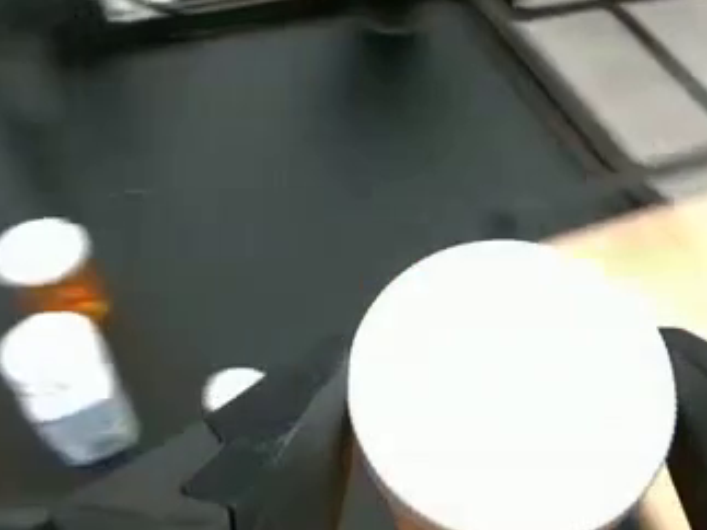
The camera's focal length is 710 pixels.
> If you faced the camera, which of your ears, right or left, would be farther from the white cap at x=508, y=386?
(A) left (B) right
(B)
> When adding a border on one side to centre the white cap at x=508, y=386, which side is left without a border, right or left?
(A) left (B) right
(A)
